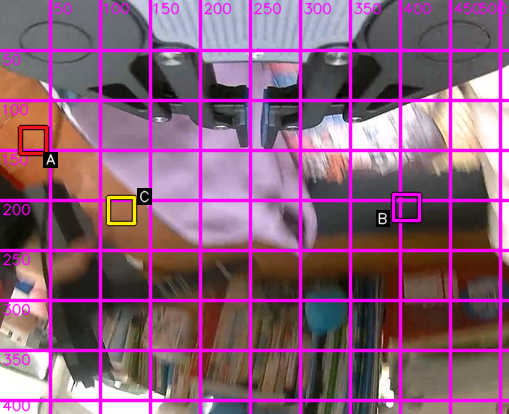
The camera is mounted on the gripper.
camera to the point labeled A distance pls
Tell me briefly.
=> Looks like 30.3 cm.
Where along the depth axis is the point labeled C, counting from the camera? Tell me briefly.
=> 41.9 cm from the camera.
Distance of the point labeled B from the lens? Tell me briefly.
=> Depth: 28.3 cm.
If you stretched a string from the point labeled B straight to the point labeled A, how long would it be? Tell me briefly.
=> My estimate is 48.8 cm.
